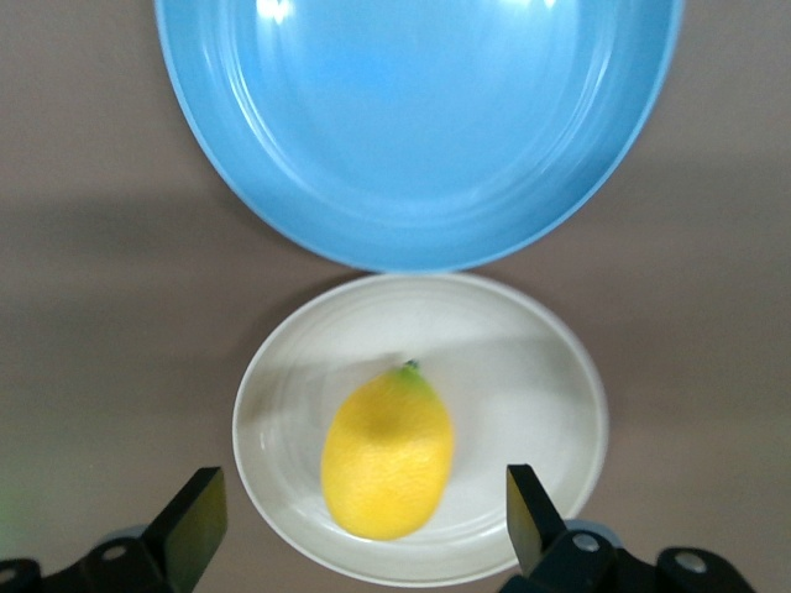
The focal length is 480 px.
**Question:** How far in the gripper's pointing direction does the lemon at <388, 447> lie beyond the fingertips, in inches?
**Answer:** About 2.3 in.

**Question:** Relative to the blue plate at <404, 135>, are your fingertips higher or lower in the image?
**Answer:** Lower.

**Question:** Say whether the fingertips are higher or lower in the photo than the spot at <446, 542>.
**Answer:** Higher.

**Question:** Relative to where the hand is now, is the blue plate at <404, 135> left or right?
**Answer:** Right.

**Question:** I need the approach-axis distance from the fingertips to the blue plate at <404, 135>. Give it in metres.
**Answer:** About 0.071 m.

